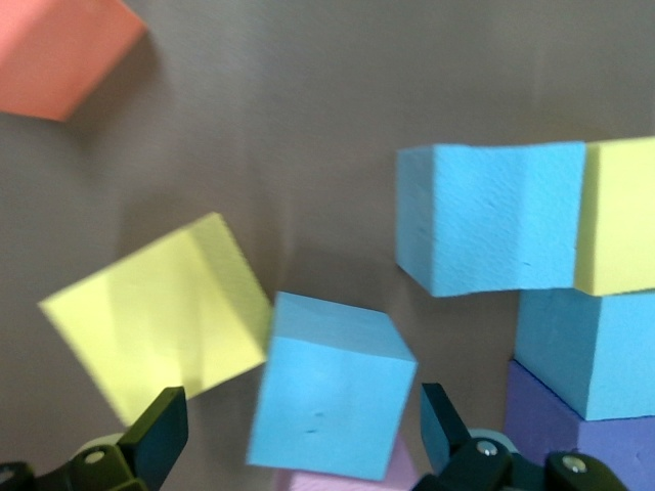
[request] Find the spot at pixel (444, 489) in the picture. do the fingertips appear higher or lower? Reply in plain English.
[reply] The fingertips are higher in the picture.
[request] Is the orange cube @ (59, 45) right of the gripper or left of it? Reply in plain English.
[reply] Looks like left.
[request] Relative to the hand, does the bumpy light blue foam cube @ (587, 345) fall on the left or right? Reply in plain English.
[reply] I'm going with right.
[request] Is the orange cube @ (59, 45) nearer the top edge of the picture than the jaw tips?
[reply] Yes.
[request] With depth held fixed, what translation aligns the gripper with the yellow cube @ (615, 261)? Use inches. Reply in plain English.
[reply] Translate 5.0 inches to the right and 2.1 inches up.
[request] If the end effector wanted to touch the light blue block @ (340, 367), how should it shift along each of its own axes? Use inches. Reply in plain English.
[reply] Approximately 0.6 inches to the right, 0.4 inches up and 0.1 inches back.
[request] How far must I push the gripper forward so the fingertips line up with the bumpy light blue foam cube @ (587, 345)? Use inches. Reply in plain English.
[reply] The bumpy light blue foam cube @ (587, 345): 0.4 inches.
